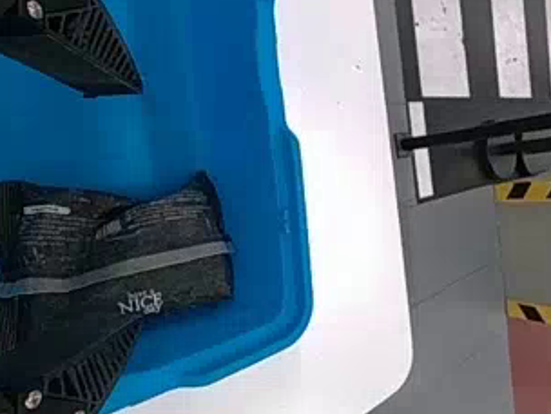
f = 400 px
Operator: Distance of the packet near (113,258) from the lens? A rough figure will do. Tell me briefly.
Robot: The range from the camera to the packet near (113,258) is 201 mm.
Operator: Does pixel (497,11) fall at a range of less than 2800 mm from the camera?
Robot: yes
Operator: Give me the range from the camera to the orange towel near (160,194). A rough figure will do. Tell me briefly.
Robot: This image doesn't seem to have an orange towel in it.
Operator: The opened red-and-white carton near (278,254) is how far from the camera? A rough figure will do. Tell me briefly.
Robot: I don't see an opened red-and-white carton.
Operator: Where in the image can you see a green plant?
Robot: I can't tell, because I don't see any green plant.
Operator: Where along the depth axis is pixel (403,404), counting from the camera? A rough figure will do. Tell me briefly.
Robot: The camera sees pixel (403,404) at a depth of 1588 mm.
